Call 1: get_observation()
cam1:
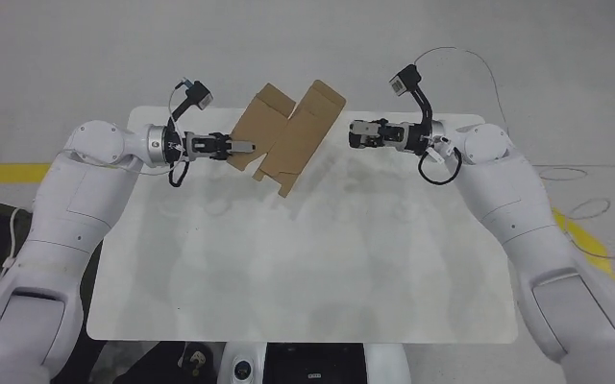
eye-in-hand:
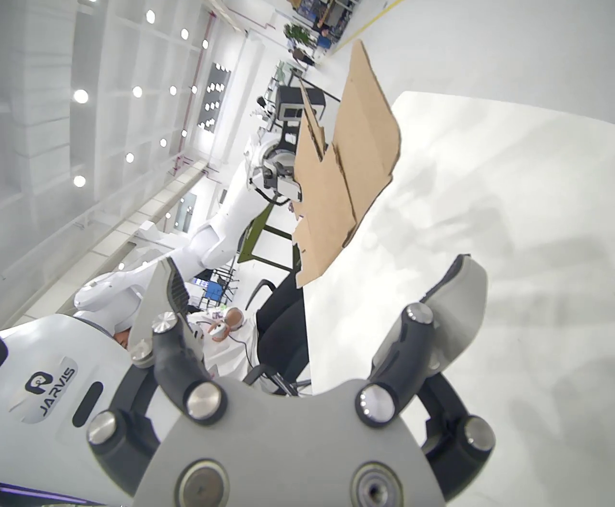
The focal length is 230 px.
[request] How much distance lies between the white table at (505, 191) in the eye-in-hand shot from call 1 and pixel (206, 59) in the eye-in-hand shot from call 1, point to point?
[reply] About 7.04 metres.
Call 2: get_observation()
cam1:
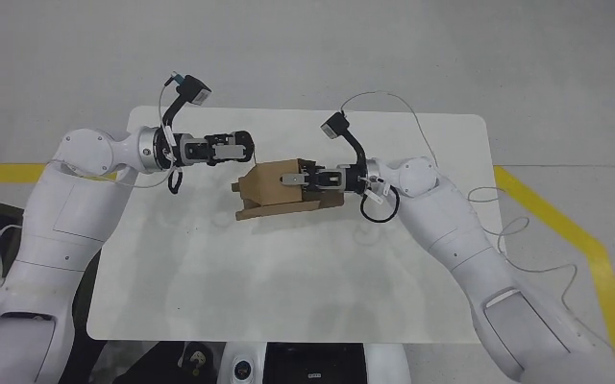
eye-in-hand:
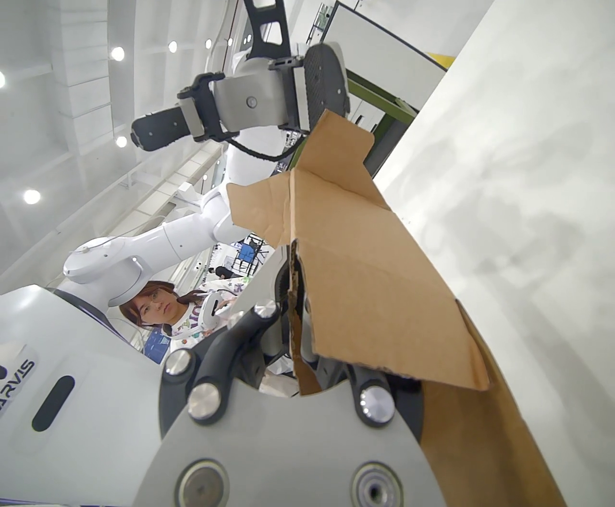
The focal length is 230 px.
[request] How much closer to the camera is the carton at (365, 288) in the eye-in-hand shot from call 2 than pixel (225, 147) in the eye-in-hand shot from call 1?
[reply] 5.90 metres.
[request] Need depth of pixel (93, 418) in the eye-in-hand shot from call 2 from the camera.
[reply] About 0.27 metres.
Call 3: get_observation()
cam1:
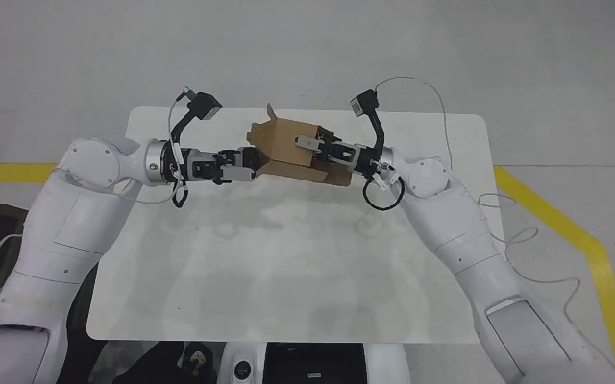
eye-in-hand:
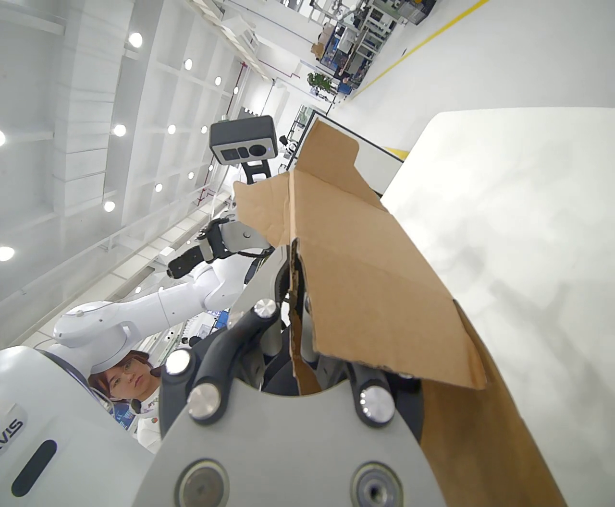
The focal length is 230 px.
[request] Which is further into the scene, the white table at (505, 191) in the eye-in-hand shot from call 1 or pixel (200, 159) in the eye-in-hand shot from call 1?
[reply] Pixel (200, 159) in the eye-in-hand shot from call 1.
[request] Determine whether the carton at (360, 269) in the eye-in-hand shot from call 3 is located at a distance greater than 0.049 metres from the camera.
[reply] Yes.
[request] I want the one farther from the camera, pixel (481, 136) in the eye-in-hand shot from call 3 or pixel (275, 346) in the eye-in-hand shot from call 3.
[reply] Pixel (481, 136) in the eye-in-hand shot from call 3.
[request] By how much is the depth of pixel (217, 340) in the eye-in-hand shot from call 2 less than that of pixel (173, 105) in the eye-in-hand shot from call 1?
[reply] 5.20 metres.
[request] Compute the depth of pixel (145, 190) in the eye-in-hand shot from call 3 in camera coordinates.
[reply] About 4.79 metres.
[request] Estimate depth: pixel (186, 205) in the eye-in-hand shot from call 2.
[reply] About 5.19 metres.
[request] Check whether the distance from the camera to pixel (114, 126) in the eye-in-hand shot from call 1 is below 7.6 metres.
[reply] Yes.
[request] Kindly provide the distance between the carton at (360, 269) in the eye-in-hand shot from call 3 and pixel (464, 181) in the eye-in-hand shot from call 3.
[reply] About 0.33 metres.
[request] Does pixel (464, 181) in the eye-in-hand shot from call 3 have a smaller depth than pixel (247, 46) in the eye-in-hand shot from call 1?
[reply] Yes.
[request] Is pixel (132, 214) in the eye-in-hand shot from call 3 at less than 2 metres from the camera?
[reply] No.
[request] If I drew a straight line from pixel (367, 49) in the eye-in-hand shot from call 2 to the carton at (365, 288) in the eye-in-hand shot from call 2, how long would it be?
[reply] About 1.47 metres.
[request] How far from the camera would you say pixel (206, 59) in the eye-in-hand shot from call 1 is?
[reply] About 5.26 metres.
